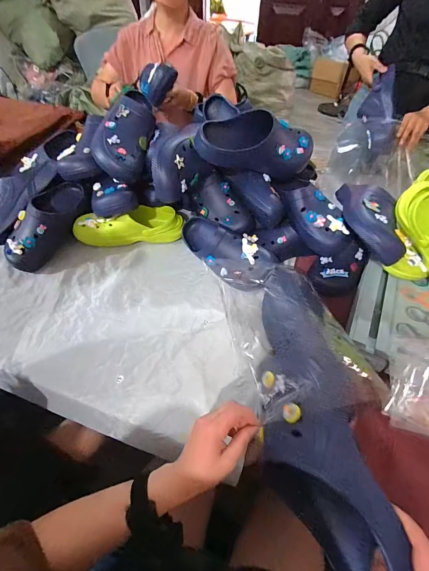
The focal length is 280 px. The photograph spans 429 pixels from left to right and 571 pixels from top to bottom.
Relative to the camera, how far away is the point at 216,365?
1.814 ft

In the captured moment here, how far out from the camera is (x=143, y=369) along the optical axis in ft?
1.789

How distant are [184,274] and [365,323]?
42.1cm

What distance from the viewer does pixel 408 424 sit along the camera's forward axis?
1.530 feet

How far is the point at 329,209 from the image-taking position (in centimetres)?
67.4

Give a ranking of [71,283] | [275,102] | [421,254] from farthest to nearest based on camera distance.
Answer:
1. [275,102]
2. [71,283]
3. [421,254]

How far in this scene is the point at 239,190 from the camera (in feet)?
2.454

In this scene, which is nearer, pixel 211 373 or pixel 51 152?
pixel 211 373

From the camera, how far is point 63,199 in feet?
2.438

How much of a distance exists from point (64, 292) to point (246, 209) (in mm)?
498

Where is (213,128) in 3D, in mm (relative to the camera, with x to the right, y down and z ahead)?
(-3, -346, 635)

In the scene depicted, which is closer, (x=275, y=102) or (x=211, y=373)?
(x=211, y=373)

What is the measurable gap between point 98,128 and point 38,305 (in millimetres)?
448

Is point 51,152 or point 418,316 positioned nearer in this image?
point 418,316

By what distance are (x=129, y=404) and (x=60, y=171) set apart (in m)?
0.597

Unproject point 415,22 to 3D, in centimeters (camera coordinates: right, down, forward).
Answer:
(67.4, -88.1, 98.0)

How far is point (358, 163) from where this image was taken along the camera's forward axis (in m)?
0.961

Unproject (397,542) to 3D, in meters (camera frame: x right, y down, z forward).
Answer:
(0.184, 0.260, 0.284)

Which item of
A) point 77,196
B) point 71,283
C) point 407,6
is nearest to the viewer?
point 71,283

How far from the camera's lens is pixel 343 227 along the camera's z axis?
2.070 ft

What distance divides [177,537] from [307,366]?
30.7cm

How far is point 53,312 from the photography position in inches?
24.68

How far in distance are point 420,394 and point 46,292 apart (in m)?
0.781
